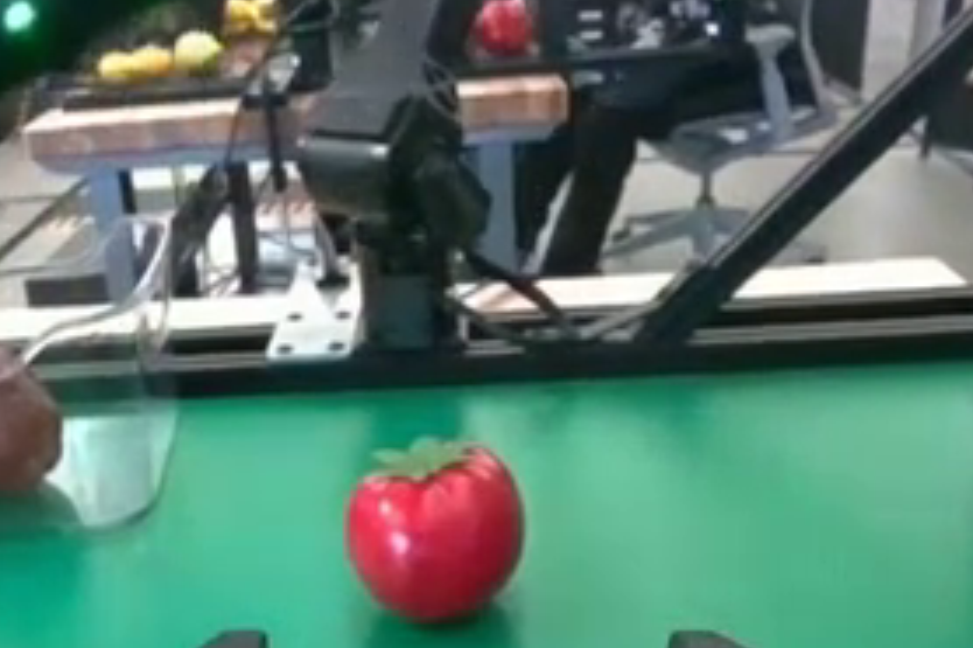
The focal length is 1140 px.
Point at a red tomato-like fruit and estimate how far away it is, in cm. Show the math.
Location: (435, 530)
Edge pixels: (435, 443), (435, 621)
Size in the image = 621 − 443 = 178 px
Actual size ≈ 6.7 cm
Depth = focal length × actual size ÷ size in the image = 1140 × 6.7 ÷ 178 = 42.9 cm
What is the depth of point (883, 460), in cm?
53.3
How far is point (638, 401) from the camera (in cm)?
61.0
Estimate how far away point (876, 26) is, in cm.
518.7
